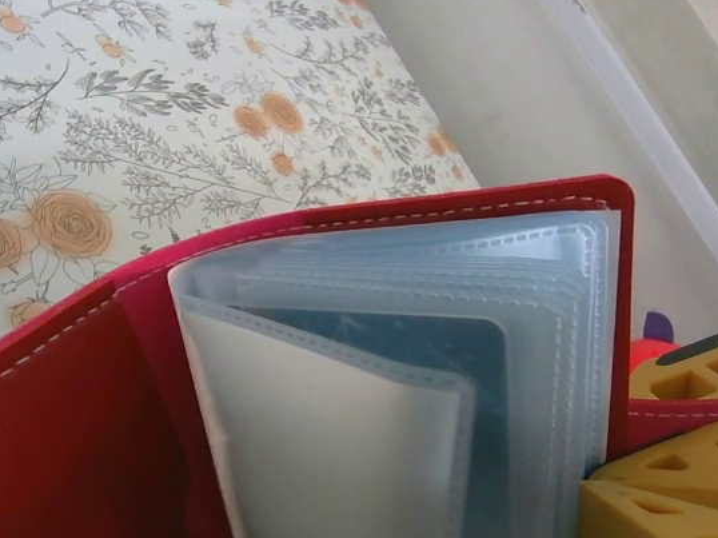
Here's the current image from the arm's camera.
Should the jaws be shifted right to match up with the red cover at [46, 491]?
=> Nope.
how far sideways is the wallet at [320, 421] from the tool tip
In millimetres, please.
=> 3 mm right.
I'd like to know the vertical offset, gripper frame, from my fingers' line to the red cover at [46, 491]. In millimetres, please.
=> 10 mm up.
